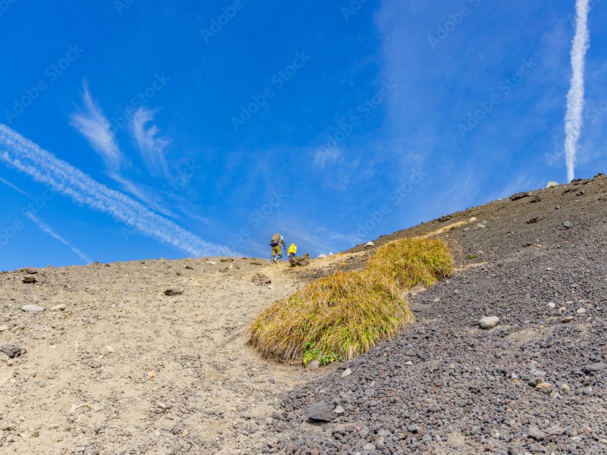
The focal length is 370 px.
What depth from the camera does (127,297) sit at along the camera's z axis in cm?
859

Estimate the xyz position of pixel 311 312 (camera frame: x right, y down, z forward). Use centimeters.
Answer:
(13, 147, 643)

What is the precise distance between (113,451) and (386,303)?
452 cm

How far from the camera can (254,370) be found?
5.79m

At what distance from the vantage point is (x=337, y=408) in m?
4.26

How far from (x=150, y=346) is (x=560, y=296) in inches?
269

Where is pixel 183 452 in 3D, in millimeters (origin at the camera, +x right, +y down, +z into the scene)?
(-1253, 2359, 3908)

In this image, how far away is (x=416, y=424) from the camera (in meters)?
3.54

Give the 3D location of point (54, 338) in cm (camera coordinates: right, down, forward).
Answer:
(-411, 185, 623)

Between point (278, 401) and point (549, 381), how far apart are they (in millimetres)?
3117

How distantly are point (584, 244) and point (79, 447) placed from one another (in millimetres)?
9702

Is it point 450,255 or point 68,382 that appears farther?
point 450,255

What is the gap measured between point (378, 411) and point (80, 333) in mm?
5288

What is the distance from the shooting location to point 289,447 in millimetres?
3767

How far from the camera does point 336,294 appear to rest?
267 inches

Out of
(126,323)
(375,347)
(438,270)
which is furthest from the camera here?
(438,270)

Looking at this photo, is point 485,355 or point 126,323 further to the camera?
point 126,323

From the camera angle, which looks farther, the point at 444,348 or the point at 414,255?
the point at 414,255

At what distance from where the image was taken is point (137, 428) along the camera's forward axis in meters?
4.29

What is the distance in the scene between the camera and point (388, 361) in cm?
511

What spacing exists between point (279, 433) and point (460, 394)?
2.00 meters

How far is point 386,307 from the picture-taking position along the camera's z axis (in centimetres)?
639

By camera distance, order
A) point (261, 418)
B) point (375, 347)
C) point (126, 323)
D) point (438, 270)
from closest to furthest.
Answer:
point (261, 418) → point (375, 347) → point (126, 323) → point (438, 270)
